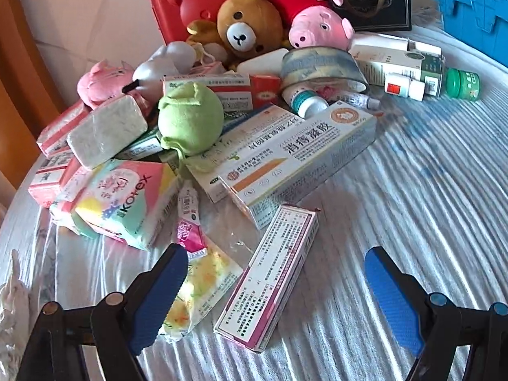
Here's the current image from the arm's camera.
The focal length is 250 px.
Give me the width of the pink-edged box, please. Report lengths in m.
Answer:
0.032
Which one's nearer, the green frog plush or the pink-edged box?
Answer:
pink-edged box
Camera distance of the Kotex pack (m)?
Answer:
0.176
